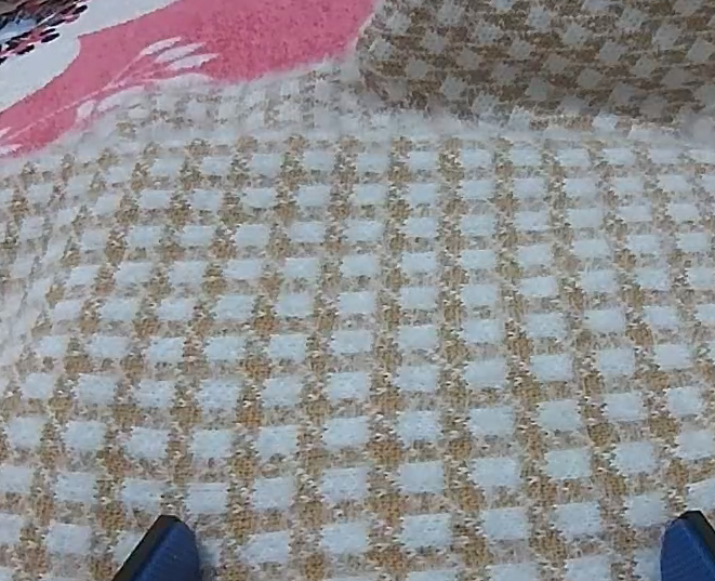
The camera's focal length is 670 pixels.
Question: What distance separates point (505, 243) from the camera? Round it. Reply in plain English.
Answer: Along the camera's viewing axis, point (505, 243) is 0.15 m out.

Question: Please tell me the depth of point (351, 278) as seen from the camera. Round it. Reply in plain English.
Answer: Point (351, 278) sits 0.15 m from the camera.

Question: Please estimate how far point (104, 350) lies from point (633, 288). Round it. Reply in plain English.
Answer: The real-world distance between point (104, 350) and point (633, 288) is approximately 0.12 m.

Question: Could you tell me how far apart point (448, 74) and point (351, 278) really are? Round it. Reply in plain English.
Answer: The distance separating point (448, 74) and point (351, 278) is roughly 0.09 m.

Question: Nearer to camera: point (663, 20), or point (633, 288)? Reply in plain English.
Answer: Looking at point (663, 20) and point (633, 288), what sits nearer the lens is point (633, 288).

